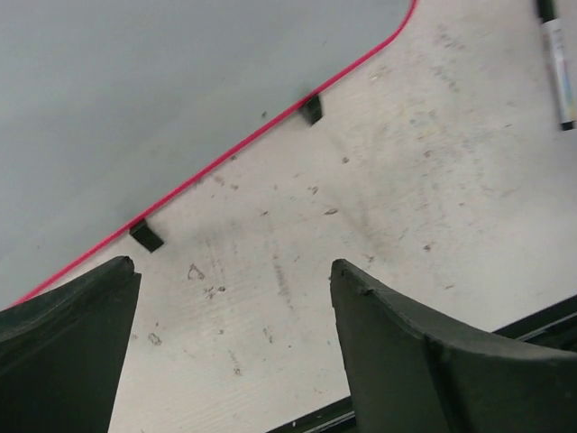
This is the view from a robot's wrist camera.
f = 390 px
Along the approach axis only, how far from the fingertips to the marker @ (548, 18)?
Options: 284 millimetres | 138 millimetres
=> 284 millimetres
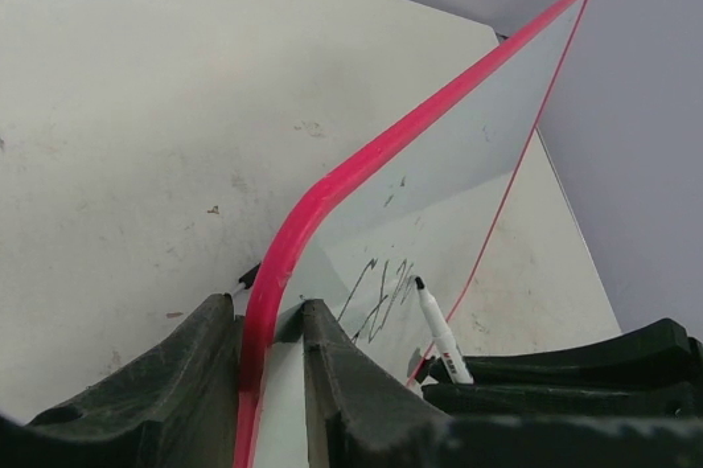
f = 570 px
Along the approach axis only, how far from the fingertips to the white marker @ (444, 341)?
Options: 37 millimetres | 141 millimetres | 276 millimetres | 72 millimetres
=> 72 millimetres
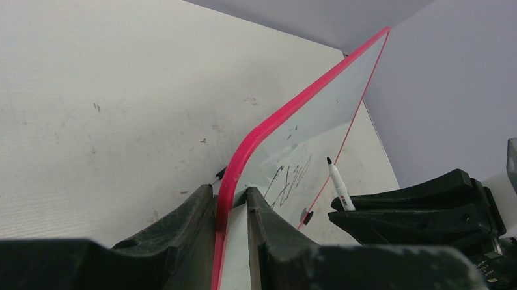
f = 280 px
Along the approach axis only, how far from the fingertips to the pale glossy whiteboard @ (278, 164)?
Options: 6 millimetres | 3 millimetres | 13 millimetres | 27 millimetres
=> 27 millimetres
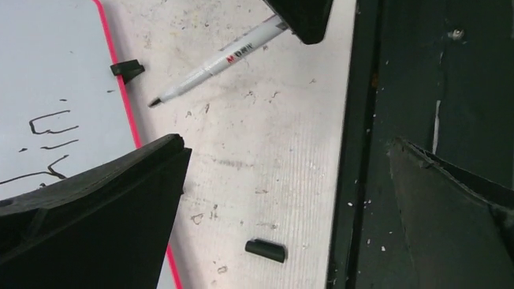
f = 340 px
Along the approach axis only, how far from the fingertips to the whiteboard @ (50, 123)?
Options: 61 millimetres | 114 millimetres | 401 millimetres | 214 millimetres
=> 114 millimetres
